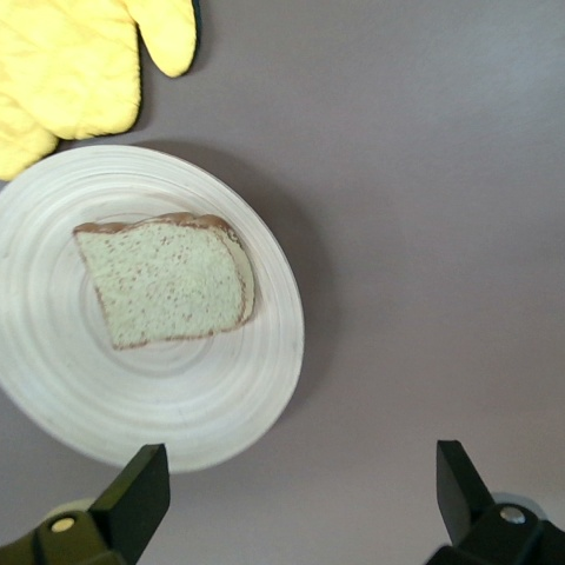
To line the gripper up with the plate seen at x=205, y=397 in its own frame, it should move 0.110 m left and 0.081 m down.
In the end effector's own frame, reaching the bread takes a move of 0.125 m left, 0.040 m up and 0.233 m forward.
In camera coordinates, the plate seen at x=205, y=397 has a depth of 0.440 m.
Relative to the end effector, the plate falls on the left.
